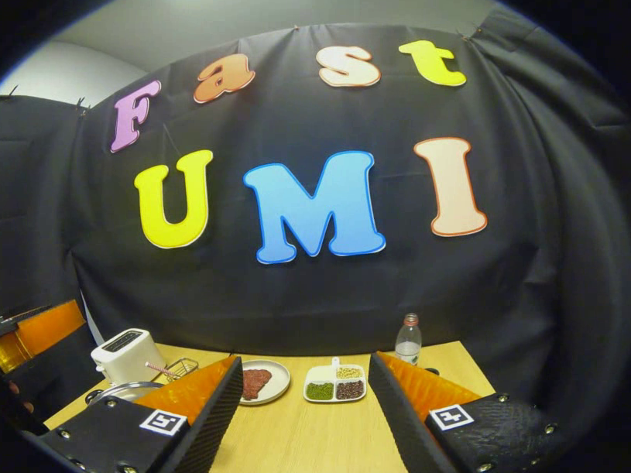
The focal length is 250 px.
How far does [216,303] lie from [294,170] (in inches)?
19.39

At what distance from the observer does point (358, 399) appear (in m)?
0.451

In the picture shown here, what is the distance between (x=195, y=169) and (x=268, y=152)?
222 mm

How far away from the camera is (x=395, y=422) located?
8.5 centimetres

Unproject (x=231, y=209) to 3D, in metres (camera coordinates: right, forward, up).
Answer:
(-0.224, 0.640, 0.086)

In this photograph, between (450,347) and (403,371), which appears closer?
(403,371)

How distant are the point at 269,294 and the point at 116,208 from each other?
2.164ft

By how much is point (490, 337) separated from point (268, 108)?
1.029 meters

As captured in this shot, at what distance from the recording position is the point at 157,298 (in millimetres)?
700

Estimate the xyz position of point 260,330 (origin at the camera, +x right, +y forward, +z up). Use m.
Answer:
(-0.163, 0.681, -0.317)

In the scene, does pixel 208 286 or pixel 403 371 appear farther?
pixel 208 286

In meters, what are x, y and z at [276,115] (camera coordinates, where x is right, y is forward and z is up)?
(-0.099, 0.596, 0.374)

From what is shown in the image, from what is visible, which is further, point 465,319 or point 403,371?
point 465,319

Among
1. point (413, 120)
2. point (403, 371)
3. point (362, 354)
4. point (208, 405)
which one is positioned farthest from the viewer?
point (362, 354)

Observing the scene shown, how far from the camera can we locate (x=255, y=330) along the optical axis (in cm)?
68.2

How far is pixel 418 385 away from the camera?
0.325ft

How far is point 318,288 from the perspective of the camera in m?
0.645

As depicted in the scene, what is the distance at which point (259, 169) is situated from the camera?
2.021 feet

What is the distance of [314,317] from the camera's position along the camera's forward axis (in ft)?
2.163

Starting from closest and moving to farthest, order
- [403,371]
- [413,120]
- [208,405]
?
[208,405] < [403,371] < [413,120]

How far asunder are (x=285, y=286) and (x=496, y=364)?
0.794 metres

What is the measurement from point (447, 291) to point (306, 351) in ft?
1.519

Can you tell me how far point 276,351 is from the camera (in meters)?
0.688
